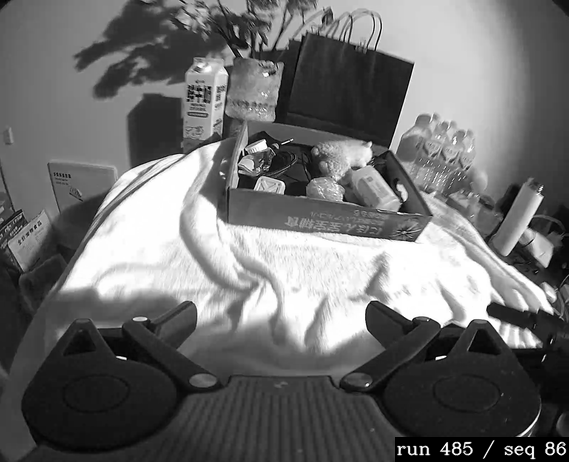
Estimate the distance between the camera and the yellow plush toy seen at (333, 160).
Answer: It's 16.7 inches away.
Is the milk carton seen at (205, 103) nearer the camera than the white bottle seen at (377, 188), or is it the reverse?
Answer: It's the white bottle.
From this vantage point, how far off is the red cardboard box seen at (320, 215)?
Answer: It's 14.7 inches away.
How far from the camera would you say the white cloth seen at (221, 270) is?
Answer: Roughly 11.9 inches.
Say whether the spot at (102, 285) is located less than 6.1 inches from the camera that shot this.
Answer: no
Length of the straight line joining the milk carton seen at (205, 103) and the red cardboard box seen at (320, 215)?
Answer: My estimate is 13.7 inches.
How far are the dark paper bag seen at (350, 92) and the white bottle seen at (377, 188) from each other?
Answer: It's about 10.7 inches.
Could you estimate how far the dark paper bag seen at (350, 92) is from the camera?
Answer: 20.1 inches from the camera.
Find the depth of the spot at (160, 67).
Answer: Looks like 23.0 inches.
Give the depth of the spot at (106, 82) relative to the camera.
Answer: It's about 23.6 inches away.
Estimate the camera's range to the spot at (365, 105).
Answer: Roughly 20.4 inches.
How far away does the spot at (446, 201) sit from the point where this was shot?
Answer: About 21.9 inches from the camera.
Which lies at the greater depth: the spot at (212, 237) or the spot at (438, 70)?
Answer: The spot at (438, 70) is further.
